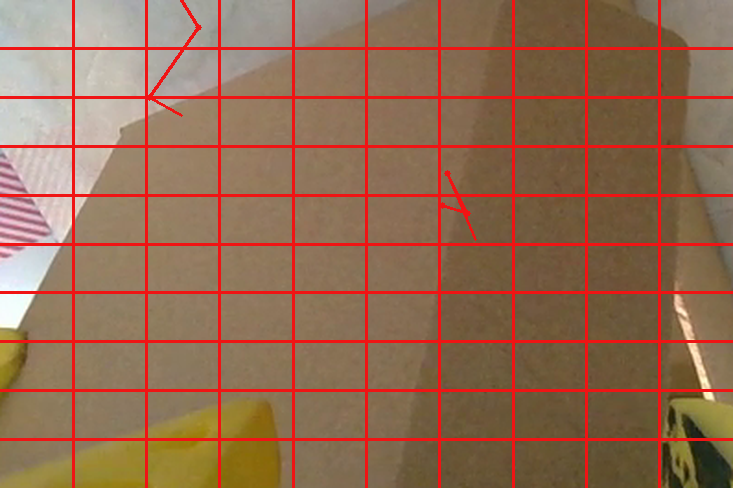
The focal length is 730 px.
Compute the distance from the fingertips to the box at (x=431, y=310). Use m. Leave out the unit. 0.022
